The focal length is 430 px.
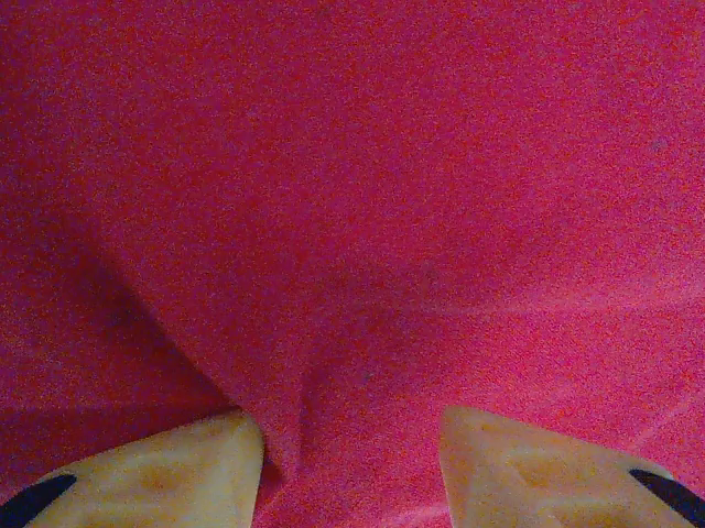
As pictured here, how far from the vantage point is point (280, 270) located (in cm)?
7.9

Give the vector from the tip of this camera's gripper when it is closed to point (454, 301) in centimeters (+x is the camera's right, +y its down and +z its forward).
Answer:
(2.3, -2.7, 0.2)

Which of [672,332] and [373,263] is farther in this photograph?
[672,332]

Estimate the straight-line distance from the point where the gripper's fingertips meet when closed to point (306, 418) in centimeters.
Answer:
1.0

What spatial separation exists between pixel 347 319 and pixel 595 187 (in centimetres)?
6.0

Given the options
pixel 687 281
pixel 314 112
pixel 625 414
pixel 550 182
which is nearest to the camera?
pixel 314 112

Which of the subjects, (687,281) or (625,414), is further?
(625,414)

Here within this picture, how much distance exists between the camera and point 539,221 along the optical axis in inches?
3.62

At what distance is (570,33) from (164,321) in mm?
87

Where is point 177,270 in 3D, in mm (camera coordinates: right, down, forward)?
(-28, 1, 72)

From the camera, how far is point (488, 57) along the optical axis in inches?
2.80

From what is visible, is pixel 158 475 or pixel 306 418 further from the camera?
pixel 306 418

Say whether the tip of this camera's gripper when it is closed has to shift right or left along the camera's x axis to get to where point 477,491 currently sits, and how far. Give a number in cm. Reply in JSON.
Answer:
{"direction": "right", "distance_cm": 2.0}

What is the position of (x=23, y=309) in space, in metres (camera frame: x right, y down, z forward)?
(-0.051, 0.007, 0.067)

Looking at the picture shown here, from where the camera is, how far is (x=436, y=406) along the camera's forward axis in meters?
0.104

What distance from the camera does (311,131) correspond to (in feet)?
0.224

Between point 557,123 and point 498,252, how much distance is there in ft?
0.090

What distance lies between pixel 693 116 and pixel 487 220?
50mm

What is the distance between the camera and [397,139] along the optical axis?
7.3 cm

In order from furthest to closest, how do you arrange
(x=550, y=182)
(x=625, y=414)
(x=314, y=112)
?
(x=625, y=414) > (x=550, y=182) > (x=314, y=112)

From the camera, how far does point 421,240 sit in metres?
0.085

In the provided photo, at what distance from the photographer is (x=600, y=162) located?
90mm

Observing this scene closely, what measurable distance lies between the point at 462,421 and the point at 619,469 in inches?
1.00

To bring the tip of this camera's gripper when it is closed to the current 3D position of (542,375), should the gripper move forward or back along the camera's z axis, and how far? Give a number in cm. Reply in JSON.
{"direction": "forward", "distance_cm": 2.4}

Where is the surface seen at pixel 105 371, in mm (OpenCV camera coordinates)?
(-43, 19, 77)

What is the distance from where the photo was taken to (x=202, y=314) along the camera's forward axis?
0.256ft
